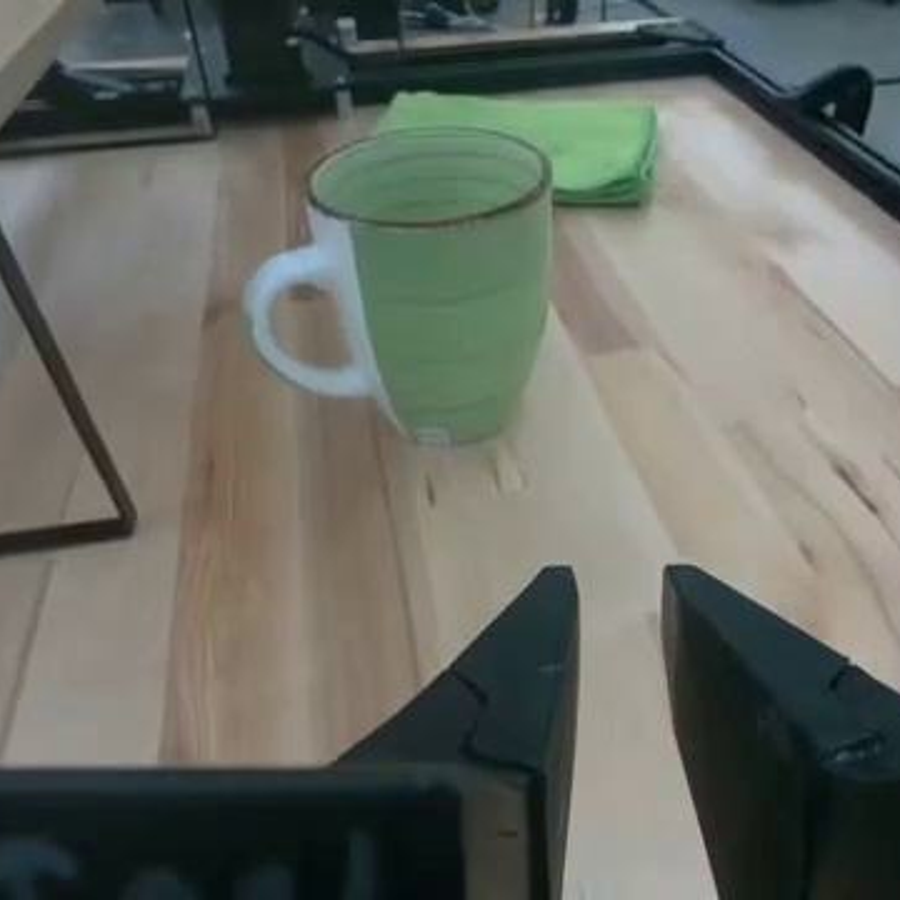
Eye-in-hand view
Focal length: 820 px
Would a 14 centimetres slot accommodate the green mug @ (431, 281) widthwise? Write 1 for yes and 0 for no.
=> 1
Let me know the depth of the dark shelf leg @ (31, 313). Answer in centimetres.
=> Approximately 24.0 centimetres.
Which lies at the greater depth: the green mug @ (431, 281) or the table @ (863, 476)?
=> The table.
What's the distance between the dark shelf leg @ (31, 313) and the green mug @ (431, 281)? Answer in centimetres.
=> Approximately 12.0 centimetres.
